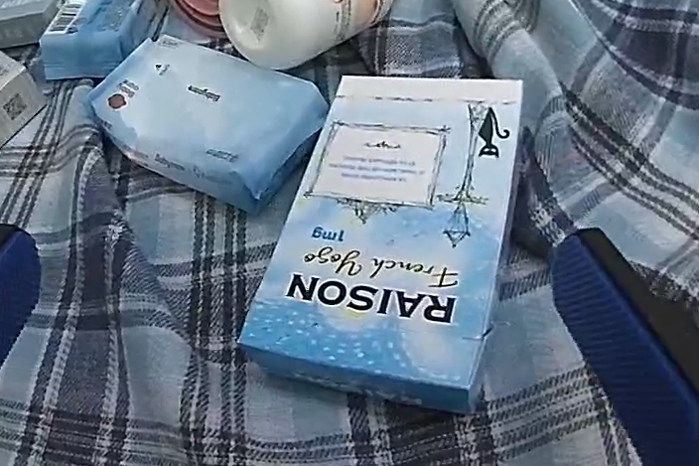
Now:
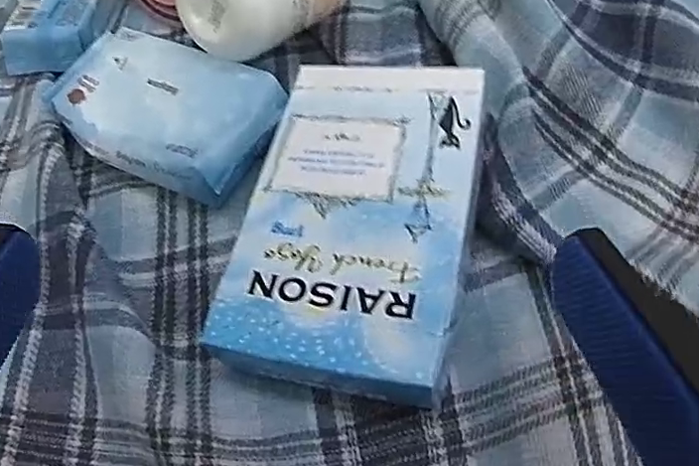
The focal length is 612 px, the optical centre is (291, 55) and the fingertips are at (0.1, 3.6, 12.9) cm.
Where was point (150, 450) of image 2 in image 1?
[182, 450]
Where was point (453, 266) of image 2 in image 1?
[491, 272]
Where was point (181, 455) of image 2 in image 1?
[213, 456]
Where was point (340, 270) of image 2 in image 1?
[379, 274]
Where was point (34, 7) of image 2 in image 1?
[74, 13]
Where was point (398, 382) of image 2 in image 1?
[435, 384]
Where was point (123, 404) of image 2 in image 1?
[156, 405]
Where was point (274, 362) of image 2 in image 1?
[312, 364]
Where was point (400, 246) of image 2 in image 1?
[439, 251]
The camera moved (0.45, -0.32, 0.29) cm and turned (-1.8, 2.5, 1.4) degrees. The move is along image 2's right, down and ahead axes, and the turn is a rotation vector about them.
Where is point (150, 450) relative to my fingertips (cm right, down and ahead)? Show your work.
Match in image 1: (182, 450)
Lens distortion: too large to triangulate
Depth by eye ≈ 12.2 cm
Right of the camera ≈ -3.4 cm
Down from the camera ≈ 9.5 cm
Offset = (right, down, depth) − fingertips = (-3.4, 9.5, 12.2) − (0.1, 3.6, 12.9) = (-3.5, 5.9, -0.7) cm
Would the fingertips close on that exact spot? no
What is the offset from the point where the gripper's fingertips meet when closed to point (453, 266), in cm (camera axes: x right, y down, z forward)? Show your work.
Match in image 1: (491, 272)
Lens distortion: too large to triangulate
Depth by eye ≈ 12.7 cm
Right of the camera ≈ 3.6 cm
Down from the camera ≈ 4.7 cm
Offset = (right, down, depth) − fingertips = (3.6, 4.7, 12.7) − (0.1, 3.6, 12.9) = (3.5, 1.1, -0.2) cm
Would the fingertips close on that exact spot? maybe
